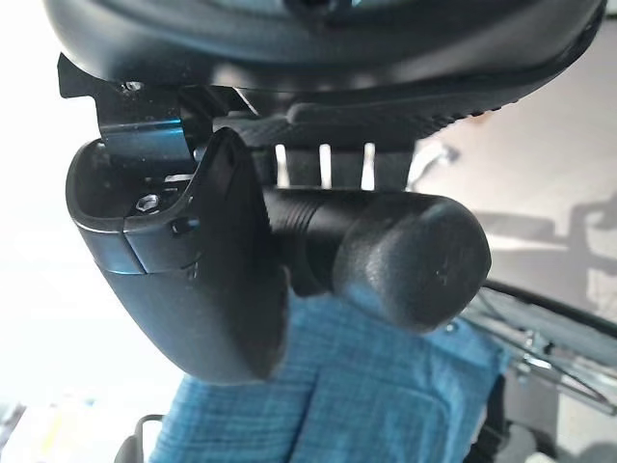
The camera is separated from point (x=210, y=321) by 68 mm.
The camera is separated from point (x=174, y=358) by 77 mm.
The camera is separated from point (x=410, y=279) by 67 mm.
